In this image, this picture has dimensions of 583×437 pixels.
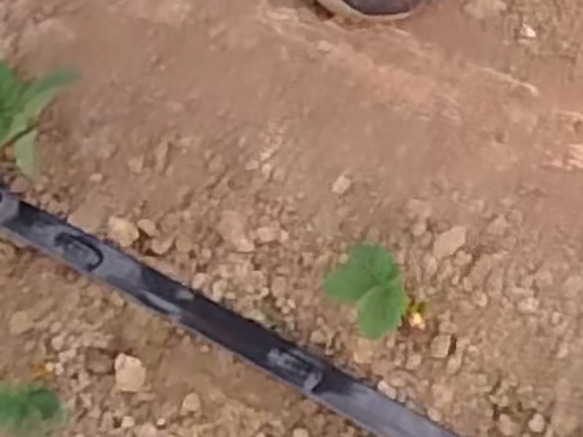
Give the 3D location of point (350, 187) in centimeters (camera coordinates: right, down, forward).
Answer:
(3.9, -2.1, 61.3)

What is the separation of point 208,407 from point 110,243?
0.122 m

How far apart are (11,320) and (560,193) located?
38.0cm

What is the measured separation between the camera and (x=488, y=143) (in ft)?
2.268

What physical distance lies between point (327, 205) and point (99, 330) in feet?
0.547

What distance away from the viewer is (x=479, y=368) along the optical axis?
58.4 centimetres

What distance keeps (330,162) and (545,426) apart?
0.697ft

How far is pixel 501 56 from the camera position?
3.237ft

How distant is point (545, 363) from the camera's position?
23.11 inches

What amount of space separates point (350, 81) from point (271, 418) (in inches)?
10.20

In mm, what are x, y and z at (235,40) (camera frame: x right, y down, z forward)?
(-41, -132, 683)

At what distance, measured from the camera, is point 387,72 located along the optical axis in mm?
766

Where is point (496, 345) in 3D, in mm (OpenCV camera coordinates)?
(128, 79, 588)

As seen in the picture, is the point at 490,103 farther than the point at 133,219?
Yes

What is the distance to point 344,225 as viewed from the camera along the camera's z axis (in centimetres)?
61.2

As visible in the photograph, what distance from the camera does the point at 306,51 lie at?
28.27 inches

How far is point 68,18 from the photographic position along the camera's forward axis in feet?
2.167

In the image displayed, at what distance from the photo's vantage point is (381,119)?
25.60 inches

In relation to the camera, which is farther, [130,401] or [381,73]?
[381,73]

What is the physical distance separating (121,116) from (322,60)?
169 mm

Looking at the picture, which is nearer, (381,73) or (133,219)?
(133,219)
